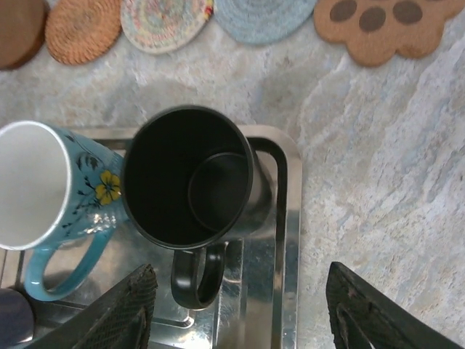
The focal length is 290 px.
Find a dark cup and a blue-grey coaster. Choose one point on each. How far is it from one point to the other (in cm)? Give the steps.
Dark cup: pixel (196, 189), depth ≈ 25.1 cm
Blue-grey coaster: pixel (256, 22), depth ≈ 26.4 cm
Offset across the image ≈ 16.4 cm
Depth offset = 26.4 − 25.1 = 1.3 cm
Straight-line distance = √(offset across the image² + depth offset²) = √(16.4² + 1.3²) = 16.5 cm
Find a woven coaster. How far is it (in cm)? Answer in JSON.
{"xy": [83, 28], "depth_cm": 32.0}
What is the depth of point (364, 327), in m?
0.069
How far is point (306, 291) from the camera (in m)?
0.222
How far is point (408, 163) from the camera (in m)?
0.218
